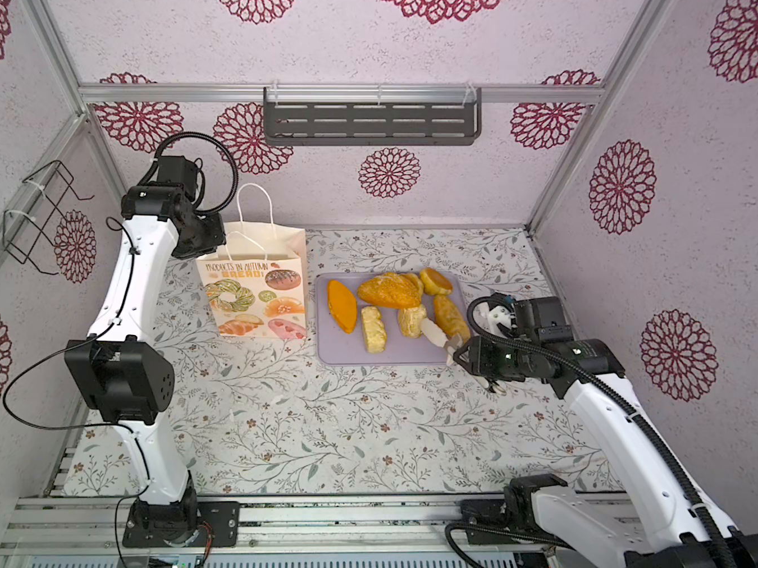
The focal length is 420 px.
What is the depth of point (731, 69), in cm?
68.6
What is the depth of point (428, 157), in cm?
111.2
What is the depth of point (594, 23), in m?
0.855
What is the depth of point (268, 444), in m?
0.851
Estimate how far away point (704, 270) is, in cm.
73.4
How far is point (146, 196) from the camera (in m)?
0.583
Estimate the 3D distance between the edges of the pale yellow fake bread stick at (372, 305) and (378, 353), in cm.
11.2
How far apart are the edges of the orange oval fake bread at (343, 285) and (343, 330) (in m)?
0.110
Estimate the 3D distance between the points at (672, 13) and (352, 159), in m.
0.695
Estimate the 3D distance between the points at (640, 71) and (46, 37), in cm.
122.3
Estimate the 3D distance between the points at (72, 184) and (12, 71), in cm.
22.1
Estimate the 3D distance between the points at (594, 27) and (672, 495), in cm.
87.1
